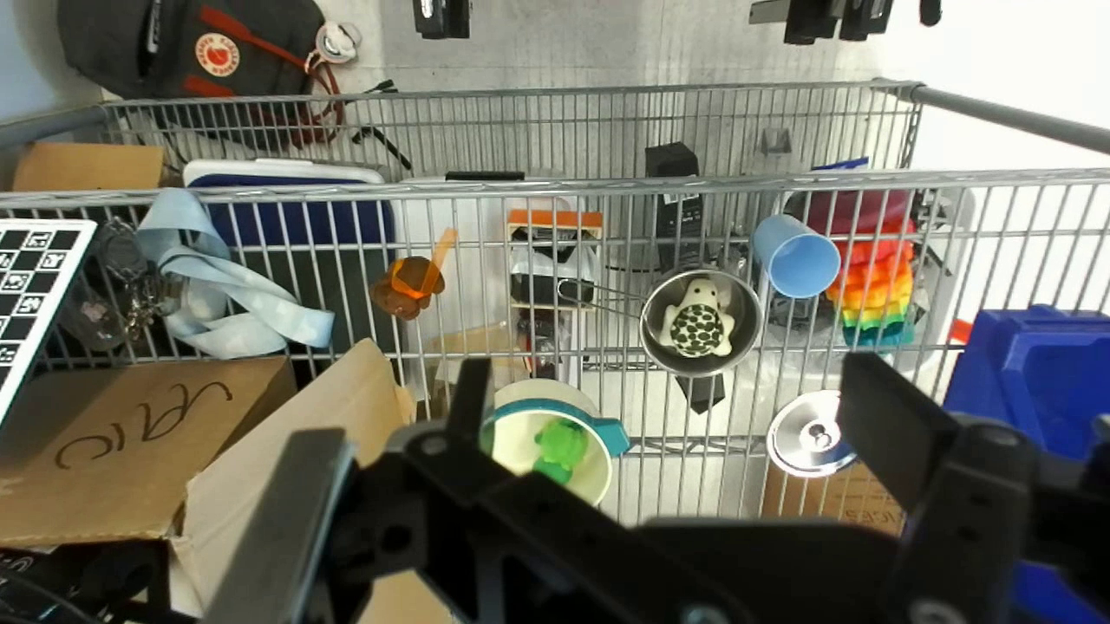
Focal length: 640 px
Relative to the camera, where is the small cream-white plush turtle? Axes are x forward, y right, z down; units are inches.

21.5, 4.9, 0.5

